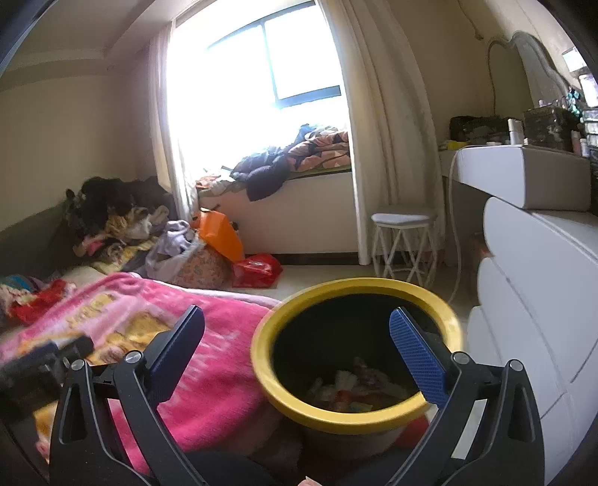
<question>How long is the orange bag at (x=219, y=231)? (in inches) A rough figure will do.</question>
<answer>19 inches</answer>
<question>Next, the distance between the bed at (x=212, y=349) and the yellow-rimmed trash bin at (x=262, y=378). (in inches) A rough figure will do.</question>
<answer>5 inches</answer>
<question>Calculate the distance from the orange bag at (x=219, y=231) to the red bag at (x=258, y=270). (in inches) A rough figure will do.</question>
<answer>15 inches</answer>
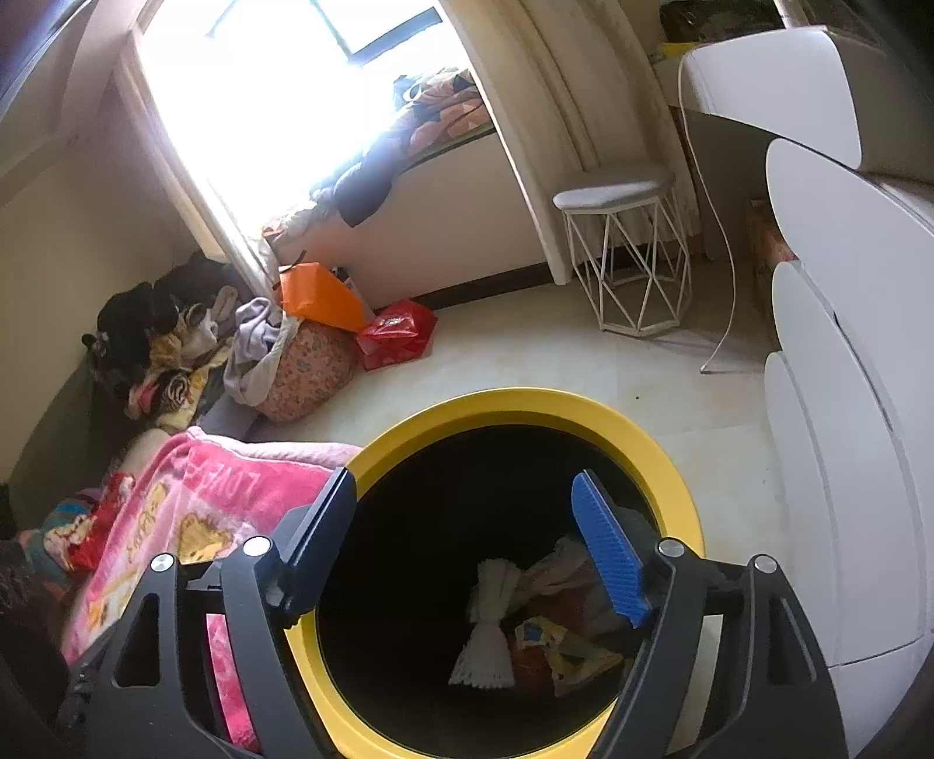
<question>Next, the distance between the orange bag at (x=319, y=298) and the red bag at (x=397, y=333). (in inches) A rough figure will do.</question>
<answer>15 inches</answer>
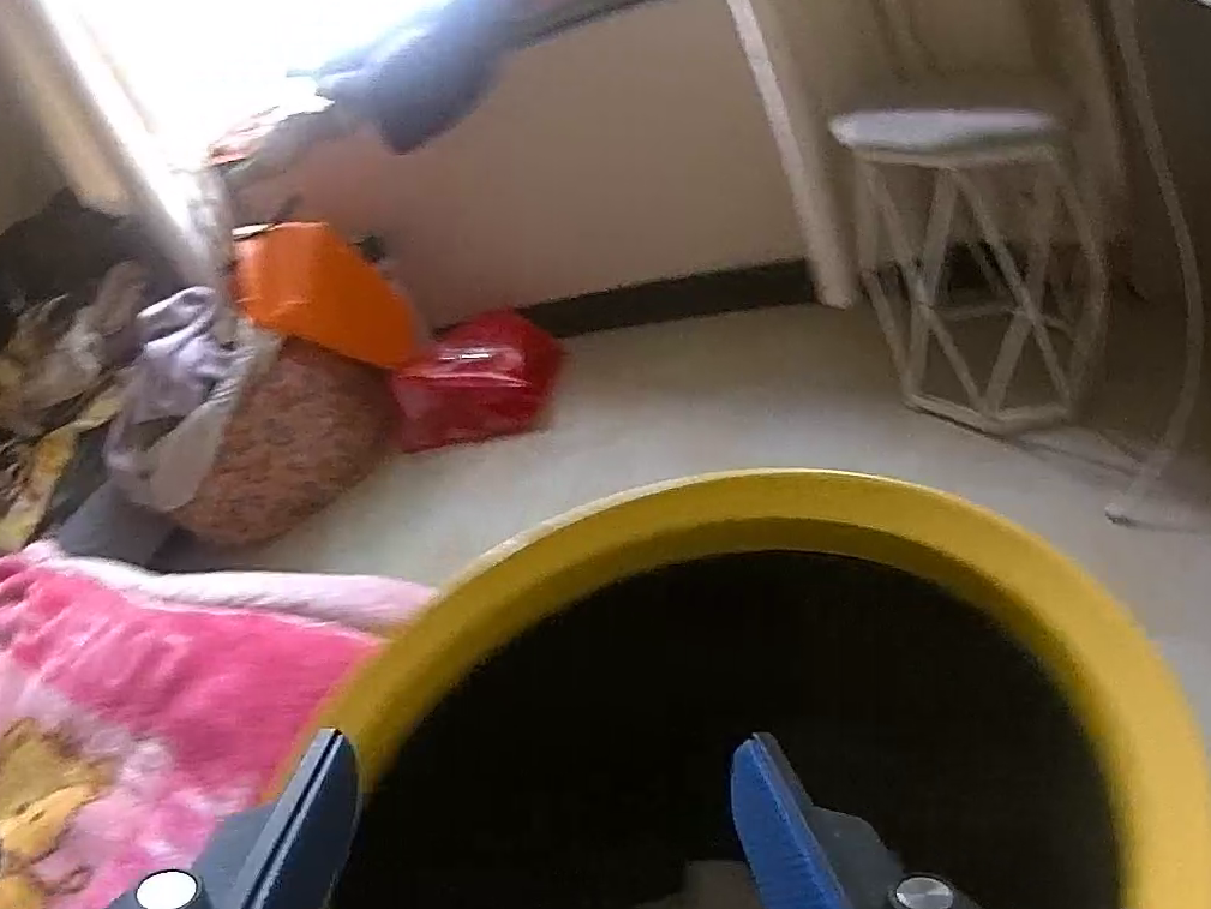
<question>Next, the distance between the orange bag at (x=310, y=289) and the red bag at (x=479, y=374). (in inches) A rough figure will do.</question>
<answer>15 inches</answer>
